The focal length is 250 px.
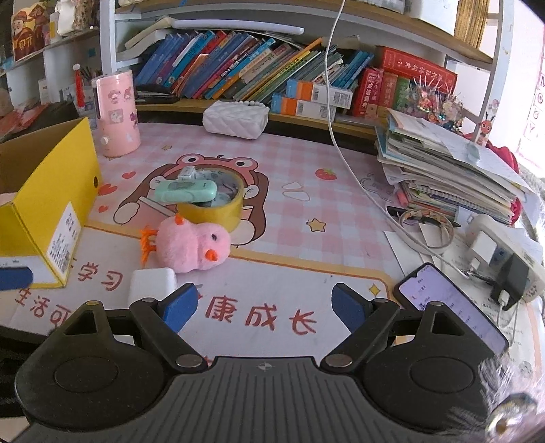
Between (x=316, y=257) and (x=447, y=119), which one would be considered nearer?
(x=316, y=257)

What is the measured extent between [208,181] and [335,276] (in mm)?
167

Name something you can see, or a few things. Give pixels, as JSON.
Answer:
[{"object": "lit phone", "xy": [451, 304]}]

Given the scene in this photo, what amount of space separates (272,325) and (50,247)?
0.759 feet

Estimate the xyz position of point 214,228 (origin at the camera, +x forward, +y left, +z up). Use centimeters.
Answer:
(23.7, 4.6, -0.2)

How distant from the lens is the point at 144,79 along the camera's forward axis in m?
0.562

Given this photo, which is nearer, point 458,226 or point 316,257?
point 316,257

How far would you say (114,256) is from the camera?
24.9 cm

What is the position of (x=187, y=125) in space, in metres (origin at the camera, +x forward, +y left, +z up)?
(0.540, 0.175, 0.233)

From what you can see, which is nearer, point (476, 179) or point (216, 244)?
point (216, 244)

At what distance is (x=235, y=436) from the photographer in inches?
1.33

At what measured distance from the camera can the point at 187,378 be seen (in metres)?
0.048

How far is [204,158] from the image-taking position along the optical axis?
423mm

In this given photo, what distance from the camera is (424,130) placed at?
0.320 meters

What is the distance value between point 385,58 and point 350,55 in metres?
0.087

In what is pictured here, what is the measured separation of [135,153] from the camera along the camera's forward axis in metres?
0.430

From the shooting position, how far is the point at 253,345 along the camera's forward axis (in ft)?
0.640

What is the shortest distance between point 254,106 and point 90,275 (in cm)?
44.8
